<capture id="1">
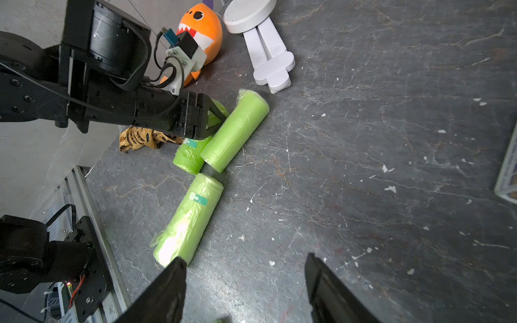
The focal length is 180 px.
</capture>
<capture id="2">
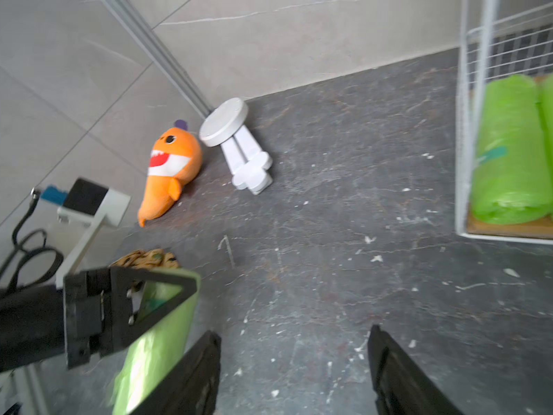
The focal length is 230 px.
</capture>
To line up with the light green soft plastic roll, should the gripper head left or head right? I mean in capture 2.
right
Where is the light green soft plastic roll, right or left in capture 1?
left
